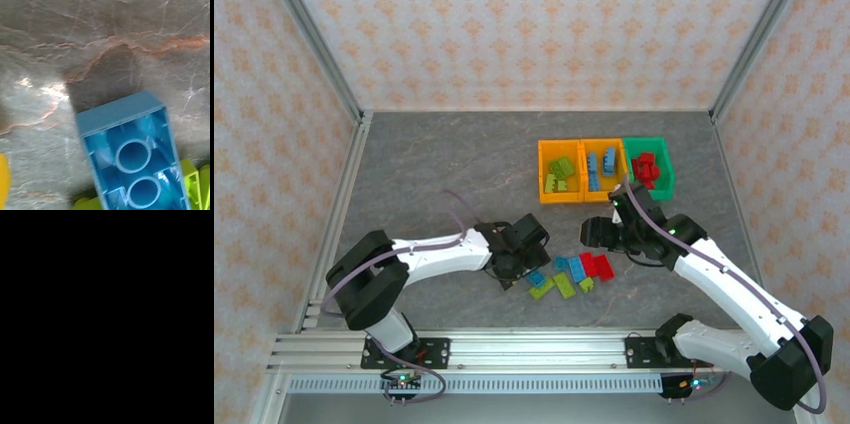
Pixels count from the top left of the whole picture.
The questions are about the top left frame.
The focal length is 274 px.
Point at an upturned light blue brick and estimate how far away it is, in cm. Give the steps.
Location: (128, 165)
Opposite edges: (94, 181), (178, 159)
Size in pixels = √((178 − 94)² + (181 − 159)²) = 87 px
True size ≈ 3.1 cm
Distance = focal length × true size / size in pixels = 274 × 3.1 / 87 = 9.8 cm
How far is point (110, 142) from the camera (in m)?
0.097
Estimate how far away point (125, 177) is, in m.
0.100
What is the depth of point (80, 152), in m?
0.120
